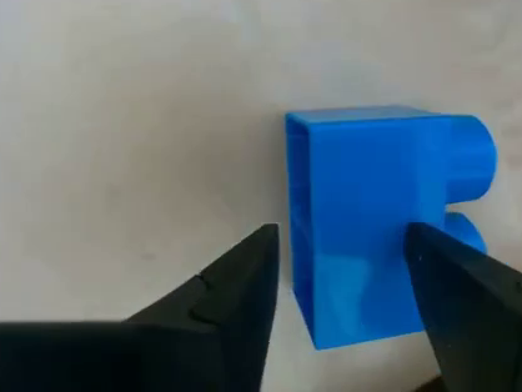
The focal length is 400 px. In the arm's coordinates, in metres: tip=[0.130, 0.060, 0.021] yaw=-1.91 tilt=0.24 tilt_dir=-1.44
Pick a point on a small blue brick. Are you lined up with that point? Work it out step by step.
Small blue brick: pixel (389, 161)
Spot straight below the gripper: (342, 238)
Error right in the image ≈ 0.009 m
Error up in the image ≈ 0.023 m
Image right, in the arm's axes = (cos(yaw), sin(yaw)) = (cos(-1.91), sin(-1.91)) = (-0.333, -0.943)
Image up, in the arm's axes = (-sin(yaw), cos(yaw)) = (0.943, -0.333)
Move = error right * image right + error up * image up = 0.009 * (-0.333, -0.943) + 0.023 * (0.943, -0.333) = (0.019, -0.016) m
New position = tip + move = (0.130, 0.060) + (0.019, -0.016) = (0.149, 0.044) m
Length of the move = sqrt(0.019^2 + (-0.016)^2) = 0.025 m
Lined up (within 0.02 m)? 0.025 >= 0.02, so no
